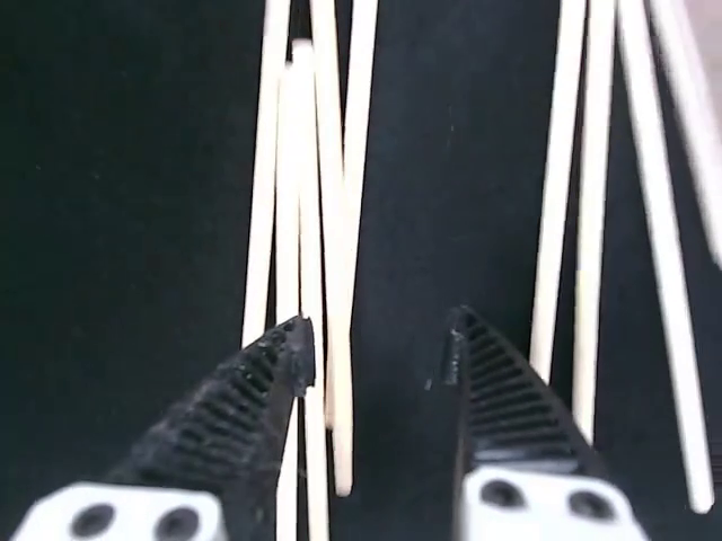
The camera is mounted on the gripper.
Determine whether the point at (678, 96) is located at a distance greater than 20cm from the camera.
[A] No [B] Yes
A
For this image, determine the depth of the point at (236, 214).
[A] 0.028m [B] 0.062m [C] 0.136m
C
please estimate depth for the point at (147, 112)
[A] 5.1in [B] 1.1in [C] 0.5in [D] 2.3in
A
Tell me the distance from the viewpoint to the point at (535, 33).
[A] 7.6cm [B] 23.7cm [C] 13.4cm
C
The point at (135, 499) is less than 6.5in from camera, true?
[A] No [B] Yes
B
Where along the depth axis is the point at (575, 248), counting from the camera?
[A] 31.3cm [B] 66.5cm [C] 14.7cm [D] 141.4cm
C
